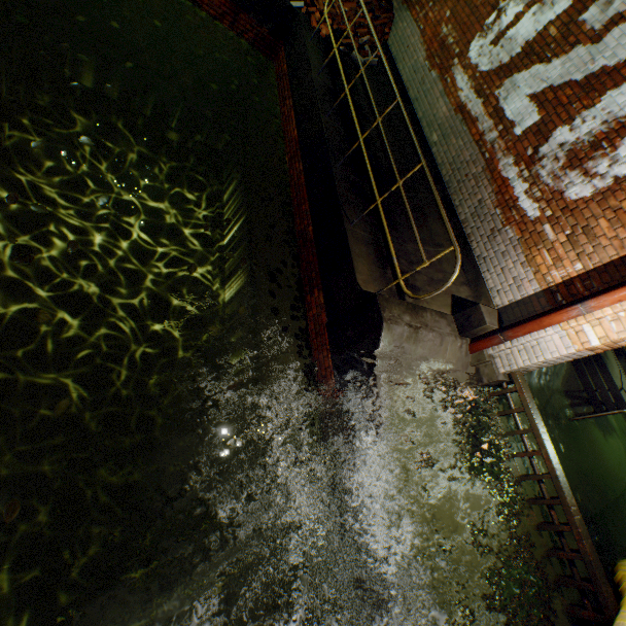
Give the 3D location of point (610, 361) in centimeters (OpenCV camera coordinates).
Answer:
(758, 125, 833)

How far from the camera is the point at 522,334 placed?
4531mm

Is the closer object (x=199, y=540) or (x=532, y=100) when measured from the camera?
(x=532, y=100)

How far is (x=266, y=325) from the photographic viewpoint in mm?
6262

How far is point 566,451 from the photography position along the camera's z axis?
679 cm

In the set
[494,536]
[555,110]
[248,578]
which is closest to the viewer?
[494,536]

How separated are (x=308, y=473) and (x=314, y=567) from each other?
3.77 ft

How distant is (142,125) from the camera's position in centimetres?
903

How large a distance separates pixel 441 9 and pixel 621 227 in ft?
20.9

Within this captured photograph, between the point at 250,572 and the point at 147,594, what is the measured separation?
1679 millimetres

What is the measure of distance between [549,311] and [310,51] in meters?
6.70

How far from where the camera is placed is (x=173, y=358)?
7290mm

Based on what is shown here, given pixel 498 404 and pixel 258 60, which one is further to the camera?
pixel 258 60

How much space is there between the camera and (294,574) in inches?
189

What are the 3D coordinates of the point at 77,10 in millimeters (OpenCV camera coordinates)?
(-4937, -6341, 6879)

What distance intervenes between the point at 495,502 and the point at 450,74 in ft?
25.3

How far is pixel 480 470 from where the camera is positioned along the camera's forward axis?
4.67 metres

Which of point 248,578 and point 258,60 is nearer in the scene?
point 248,578

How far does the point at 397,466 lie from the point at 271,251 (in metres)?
4.44

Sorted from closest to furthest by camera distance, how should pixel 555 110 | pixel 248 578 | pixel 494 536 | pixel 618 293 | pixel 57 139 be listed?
pixel 618 293, pixel 494 536, pixel 555 110, pixel 248 578, pixel 57 139

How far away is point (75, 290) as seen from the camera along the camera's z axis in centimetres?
690

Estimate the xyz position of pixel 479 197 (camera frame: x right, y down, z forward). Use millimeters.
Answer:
(2886, -2010, 5652)

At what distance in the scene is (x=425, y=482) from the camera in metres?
4.09
